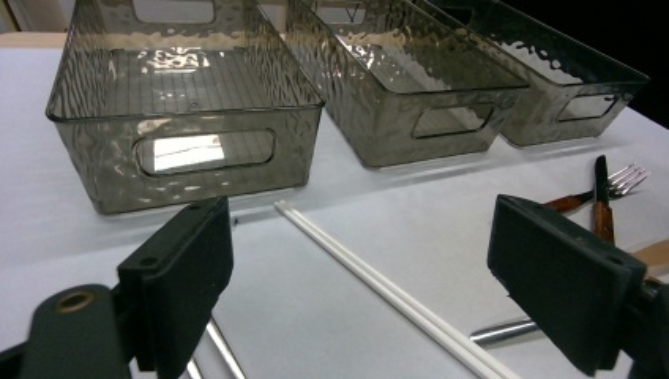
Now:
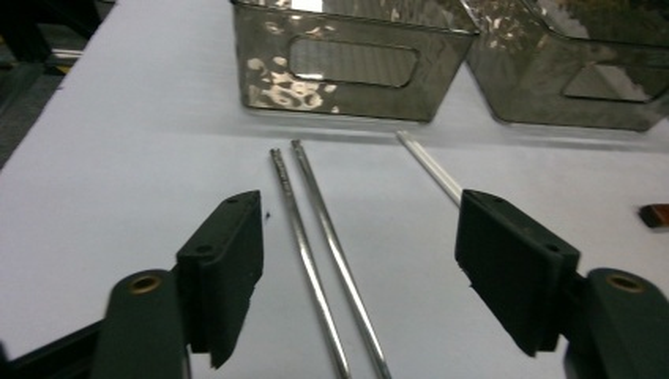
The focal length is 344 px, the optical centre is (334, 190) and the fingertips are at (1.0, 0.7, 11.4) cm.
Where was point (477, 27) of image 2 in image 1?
[322, 97]
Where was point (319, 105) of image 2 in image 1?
[186, 194]
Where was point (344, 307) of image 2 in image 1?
out of view
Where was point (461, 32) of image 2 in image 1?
[309, 104]
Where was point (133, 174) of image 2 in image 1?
out of view
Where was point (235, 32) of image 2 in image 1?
[67, 147]
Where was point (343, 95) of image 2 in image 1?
[209, 180]
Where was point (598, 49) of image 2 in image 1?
[428, 98]
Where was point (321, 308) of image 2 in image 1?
out of view
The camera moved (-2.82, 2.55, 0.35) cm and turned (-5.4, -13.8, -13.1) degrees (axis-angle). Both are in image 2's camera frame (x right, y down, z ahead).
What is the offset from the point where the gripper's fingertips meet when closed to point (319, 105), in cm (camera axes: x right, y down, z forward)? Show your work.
In image 1: (186, 194)
Lens distortion: small
Corrected for the turn = (186, 194) rotated by (5.4, 13.8, 13.1) degrees = (282, 140)
Parallax in x = 282 - 319 = -37 px
Pixels from centre = 282 - 334 = -52 px
Depth = (focal length * move right - pixels from centre * move ahead) / parallax = (344 * (-2.82) - (-52) * 0.35) / (-37) = (-970.08 - (-18.2)) / (-37) = -951.88 / (-37) = 25.7 cm
Right of the camera = (x - centre x) * depth / focal length = (319 - 334) * 25.7 / 344 = -1.1 cm
Down from the camera = (y - centre y) * depth / focal length = (105 - 190) * 25.7 / 344 = -6.4 cm
From the fingertips = (right, down, depth) - fingertips = (-1.1, -6.4, 25.7) - (1.0, 0.7, 11.4) = (-2.1, -7.1, 14.3) cm
Would the fingertips close on that exact spot? no
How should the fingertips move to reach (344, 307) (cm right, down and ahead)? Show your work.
In image 1: out of view, so can't triangulate
Depth by eye ≈ 17.3 cm
Right of the camera = (x - centre x) * depth / focal length = (344 - 334) * 17.3 / 344 = 0.5 cm
Down from the camera = (y - centre y) * depth / focal length = (307 - 190) * 17.3 / 344 = 5.9 cm
From the fingertips = (right, down, depth) - fingertips = (0.5, 5.9, 17.3) - (1.0, 0.7, 11.4) = (-0.5, 5.2, 5.9) cm
Would the fingertips close on that exact spot? no
